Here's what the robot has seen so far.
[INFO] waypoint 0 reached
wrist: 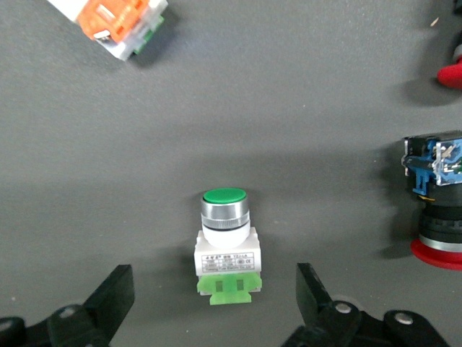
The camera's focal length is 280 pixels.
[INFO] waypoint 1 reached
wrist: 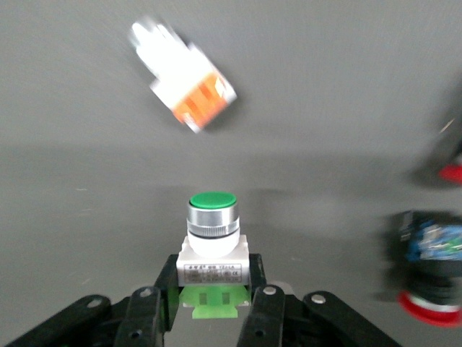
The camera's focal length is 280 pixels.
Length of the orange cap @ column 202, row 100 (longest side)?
Somewhere around 3 centimeters.
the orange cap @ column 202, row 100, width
Close to 2 centimeters.
